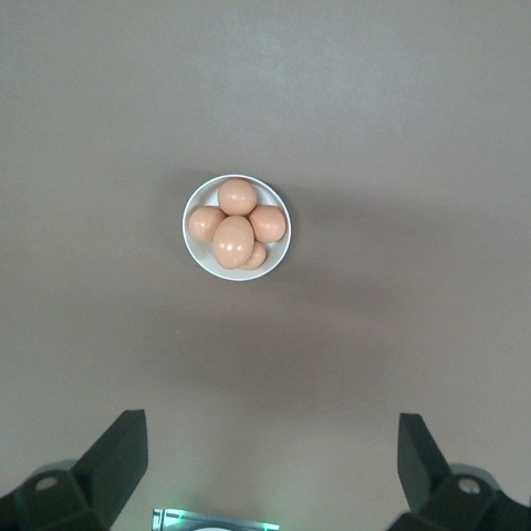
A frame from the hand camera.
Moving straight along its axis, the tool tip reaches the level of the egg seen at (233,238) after 11.4 in.
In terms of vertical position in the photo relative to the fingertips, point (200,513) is further down.
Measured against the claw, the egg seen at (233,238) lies left.
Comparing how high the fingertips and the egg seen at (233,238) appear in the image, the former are lower.
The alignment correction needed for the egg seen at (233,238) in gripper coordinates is 2.3 in to the left and 2.2 in up.
